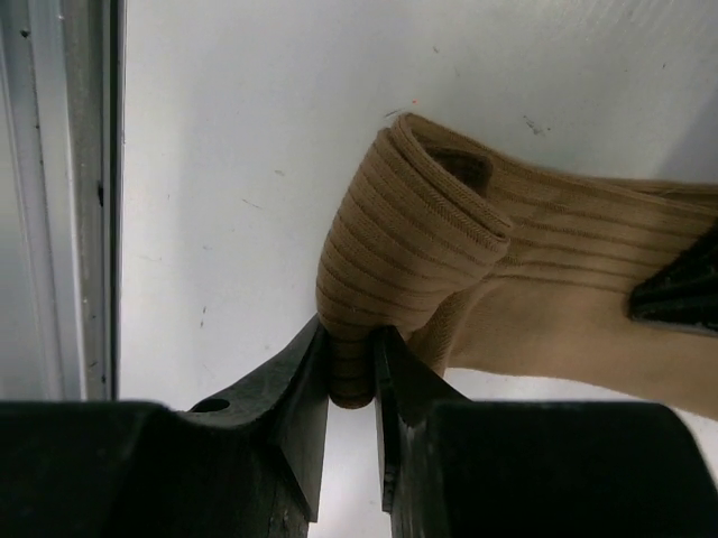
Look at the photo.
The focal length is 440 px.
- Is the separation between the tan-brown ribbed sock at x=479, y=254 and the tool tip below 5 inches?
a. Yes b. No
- a
